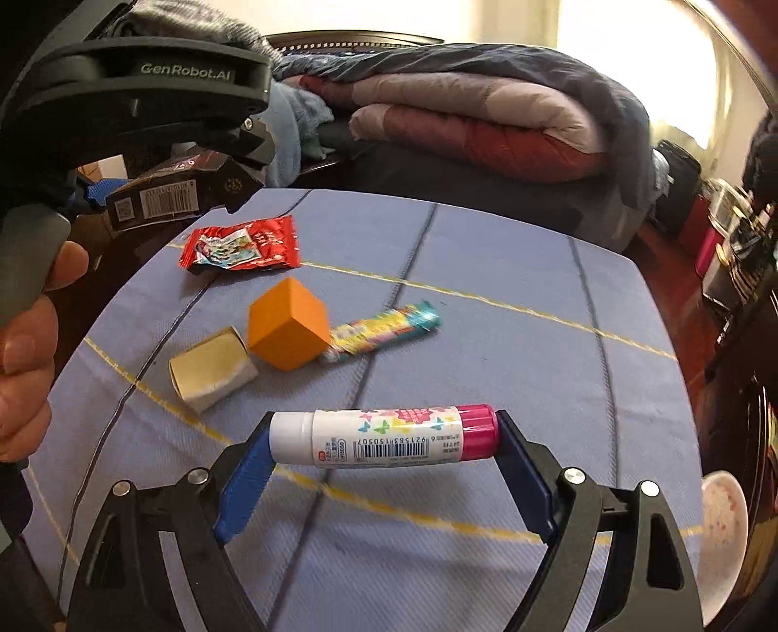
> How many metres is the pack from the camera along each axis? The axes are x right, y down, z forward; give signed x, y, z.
[-0.111, -0.066, 0.106]
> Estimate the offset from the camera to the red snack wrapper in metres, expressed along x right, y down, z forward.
[-0.138, -0.088, 0.256]
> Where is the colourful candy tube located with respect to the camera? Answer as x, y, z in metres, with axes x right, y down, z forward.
[0.000, -0.003, 0.184]
